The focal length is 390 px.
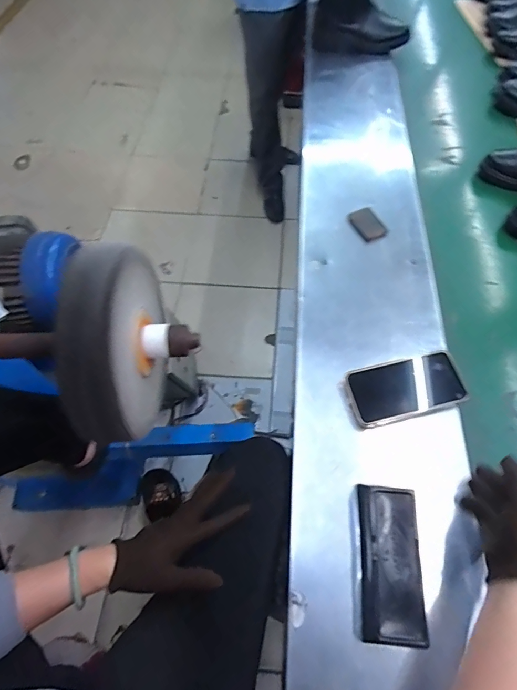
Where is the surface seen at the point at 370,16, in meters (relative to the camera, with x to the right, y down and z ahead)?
(0.291, -0.854, 0.982)

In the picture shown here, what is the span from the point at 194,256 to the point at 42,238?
92.4 centimetres

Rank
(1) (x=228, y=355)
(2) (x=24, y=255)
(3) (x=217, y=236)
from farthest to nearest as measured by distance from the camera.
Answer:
(3) (x=217, y=236), (1) (x=228, y=355), (2) (x=24, y=255)

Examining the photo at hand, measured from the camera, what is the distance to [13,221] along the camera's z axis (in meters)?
0.906

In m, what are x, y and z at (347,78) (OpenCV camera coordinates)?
(0.262, -0.787, 1.122)

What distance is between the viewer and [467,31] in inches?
47.99

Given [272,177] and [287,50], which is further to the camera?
[272,177]

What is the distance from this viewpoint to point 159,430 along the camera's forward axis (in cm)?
90.5

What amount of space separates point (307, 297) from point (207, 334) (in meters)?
0.909

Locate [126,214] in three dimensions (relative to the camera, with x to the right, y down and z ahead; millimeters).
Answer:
(-592, -591, 1773)

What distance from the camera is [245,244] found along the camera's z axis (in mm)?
1727

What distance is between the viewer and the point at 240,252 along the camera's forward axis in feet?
5.663

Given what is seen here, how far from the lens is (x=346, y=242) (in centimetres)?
69.7

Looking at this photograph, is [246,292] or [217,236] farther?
[217,236]

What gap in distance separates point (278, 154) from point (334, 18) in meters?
0.743

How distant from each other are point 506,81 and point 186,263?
49.10 inches

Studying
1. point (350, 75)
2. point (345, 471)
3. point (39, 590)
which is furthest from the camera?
point (350, 75)

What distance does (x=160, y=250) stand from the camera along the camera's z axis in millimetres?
1690

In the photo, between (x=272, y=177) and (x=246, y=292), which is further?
(x=272, y=177)

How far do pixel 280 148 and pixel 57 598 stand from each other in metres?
1.806

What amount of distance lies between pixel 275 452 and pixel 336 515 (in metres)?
0.145

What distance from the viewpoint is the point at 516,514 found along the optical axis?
39.3 cm

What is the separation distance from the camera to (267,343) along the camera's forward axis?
1443 millimetres
